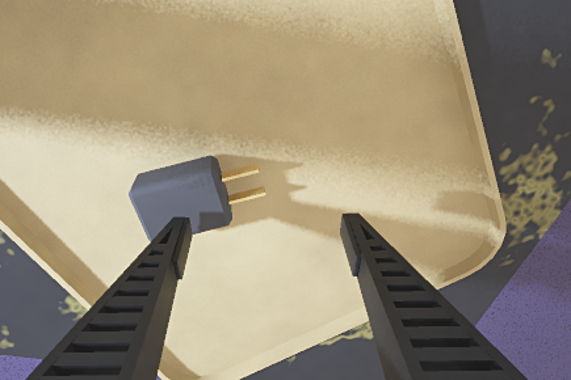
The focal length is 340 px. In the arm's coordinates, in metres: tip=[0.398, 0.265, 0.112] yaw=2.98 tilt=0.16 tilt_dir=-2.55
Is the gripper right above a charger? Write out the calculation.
Charger: pixel (188, 196)
Where the gripper would land: (257, 190)
Error right in the image ≈ -0.033 m
Error up in the image ≈ 0.012 m
Image right, in the arm's axes = (cos(yaw), sin(yaw)) = (cos(2.98), sin(2.98)) = (-0.987, 0.161)
Image up, in the arm's axes = (-sin(yaw), cos(yaw)) = (-0.161, -0.987)
Move = error right × image right + error up × image up = -0.033 × (-0.987, 0.161) + 0.012 × (-0.161, -0.987) = (0.031, -0.017) m
New position = tip + move = (0.398, 0.265) + (0.031, -0.017) = (0.429, 0.248) m
Length of the move = √(0.031² + (-0.017)²) = 0.035 m
Lined up (within 0.02 m)? 0.035 ≥ 0.02, so no
